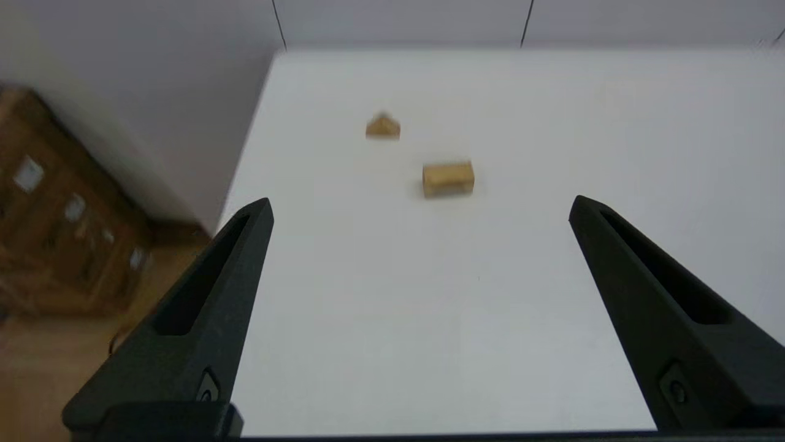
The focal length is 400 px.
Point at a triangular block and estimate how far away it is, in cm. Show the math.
Location: (383, 126)
Endpoints: (366, 125), (400, 125)
Size in the image = 400 - 366 = 34 px
Real size ≈ 4.7 cm
Depth = focal length × real size / size in the image = 400 × 4.7 / 34 = 55.3 cm
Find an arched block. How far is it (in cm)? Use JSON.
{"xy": [448, 178], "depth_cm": 47.4}
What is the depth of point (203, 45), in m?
0.681
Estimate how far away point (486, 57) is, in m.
0.643
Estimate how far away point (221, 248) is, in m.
0.097
